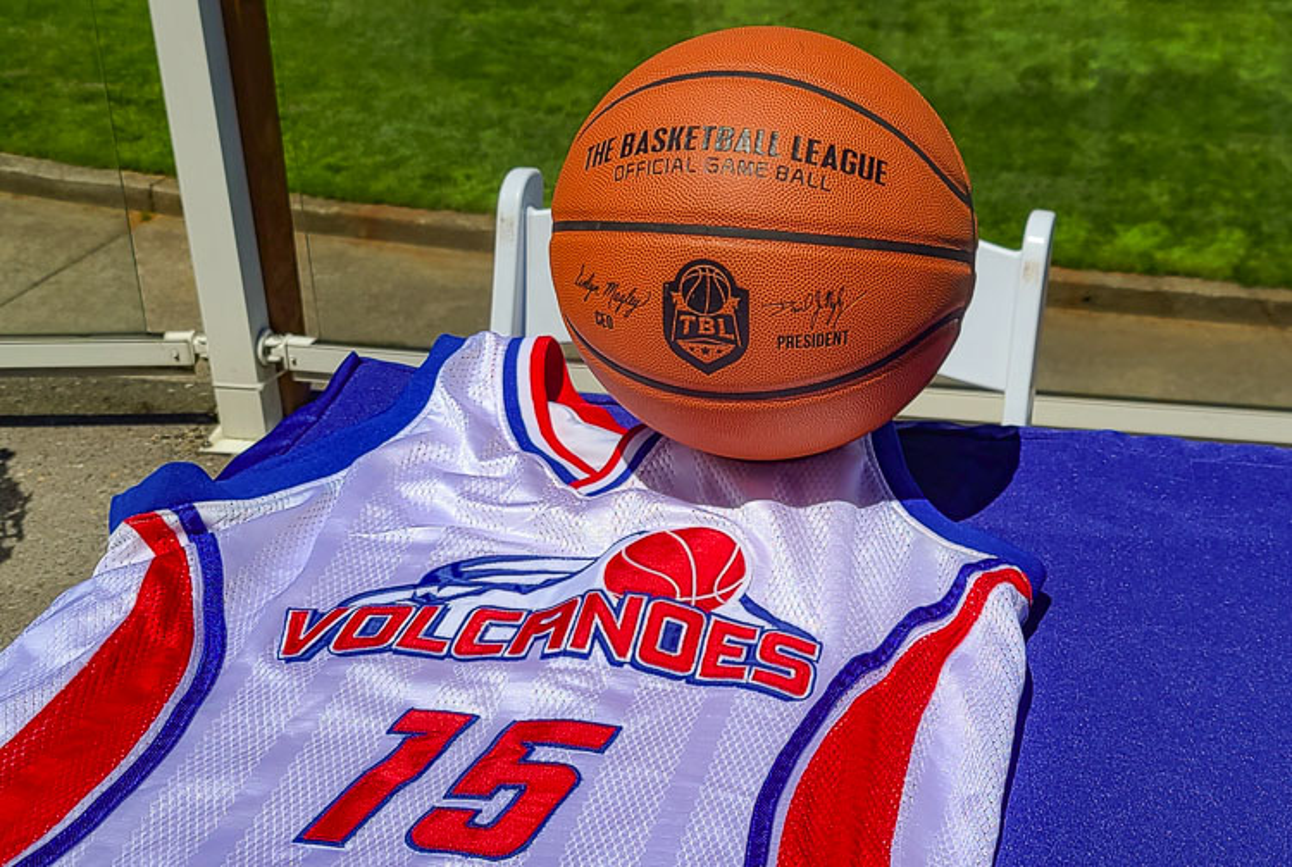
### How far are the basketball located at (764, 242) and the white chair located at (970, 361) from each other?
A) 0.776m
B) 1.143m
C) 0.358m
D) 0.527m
C

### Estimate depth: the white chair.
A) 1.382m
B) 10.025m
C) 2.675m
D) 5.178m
A

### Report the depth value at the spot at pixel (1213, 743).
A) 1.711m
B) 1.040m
B

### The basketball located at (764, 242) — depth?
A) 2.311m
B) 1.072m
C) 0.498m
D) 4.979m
B

